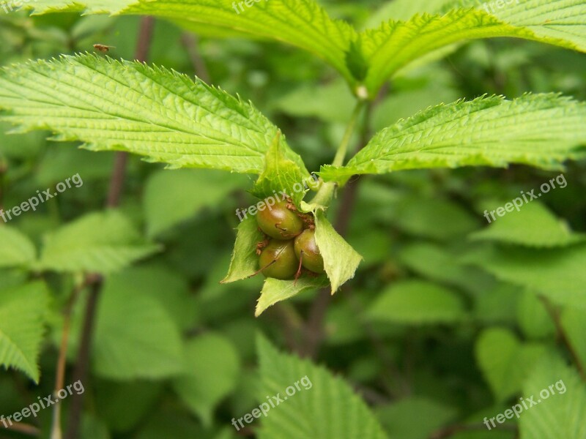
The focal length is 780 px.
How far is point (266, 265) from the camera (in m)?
0.131
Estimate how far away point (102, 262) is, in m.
0.202
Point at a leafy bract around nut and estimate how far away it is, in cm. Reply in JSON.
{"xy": [335, 252], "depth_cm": 12.6}
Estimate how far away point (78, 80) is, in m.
0.134
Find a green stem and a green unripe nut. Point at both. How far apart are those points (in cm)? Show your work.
Green stem: at (339, 157), depth ≈ 14.1 cm
Green unripe nut: at (309, 252), depth ≈ 12.8 cm
Difference in the image plane ≈ 1.8 cm
Depth difference = 14.1 − 12.8 = 1.3 cm
Straight-line distance = √(difference in the image plane² + depth difference²) = √(1.8² + 1.3²) = 2.2 cm
